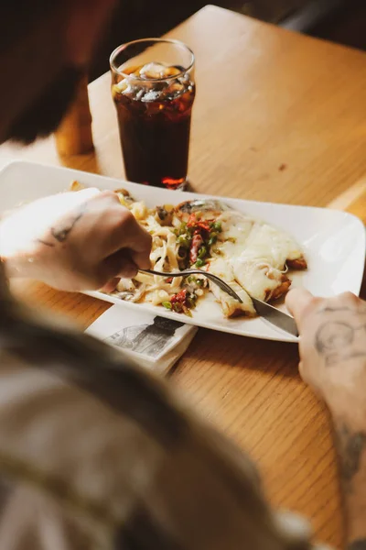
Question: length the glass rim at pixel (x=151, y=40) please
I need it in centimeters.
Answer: 8.9cm

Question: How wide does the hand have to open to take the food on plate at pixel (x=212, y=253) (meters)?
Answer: 0.113m

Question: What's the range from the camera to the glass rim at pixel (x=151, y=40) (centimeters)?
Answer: 101.1cm

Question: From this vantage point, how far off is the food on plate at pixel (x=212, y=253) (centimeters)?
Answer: 93.7cm

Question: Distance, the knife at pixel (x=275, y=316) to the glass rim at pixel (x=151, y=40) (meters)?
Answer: 0.342m

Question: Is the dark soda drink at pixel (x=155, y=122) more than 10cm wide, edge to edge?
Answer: nope

